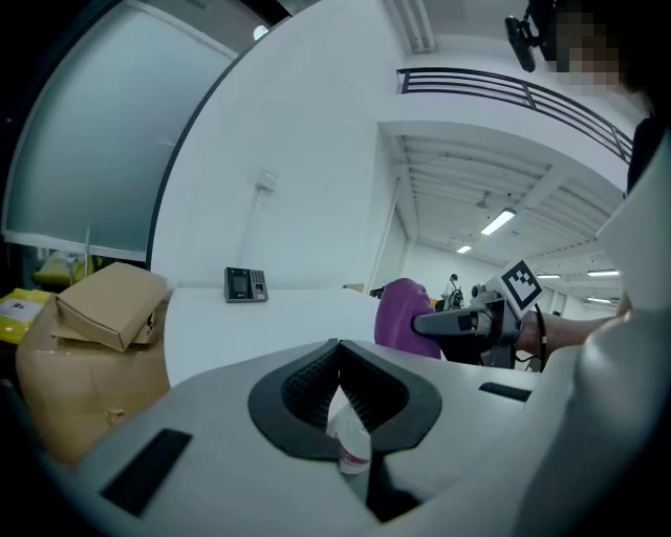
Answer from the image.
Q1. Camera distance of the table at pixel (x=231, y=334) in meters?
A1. 0.346

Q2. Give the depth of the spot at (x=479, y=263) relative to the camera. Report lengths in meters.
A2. 3.853

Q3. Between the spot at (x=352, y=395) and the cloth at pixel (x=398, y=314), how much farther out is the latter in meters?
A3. 0.139

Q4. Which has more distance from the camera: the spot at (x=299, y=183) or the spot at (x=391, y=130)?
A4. spot at (x=391, y=130)

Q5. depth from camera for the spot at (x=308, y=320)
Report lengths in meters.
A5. 0.567

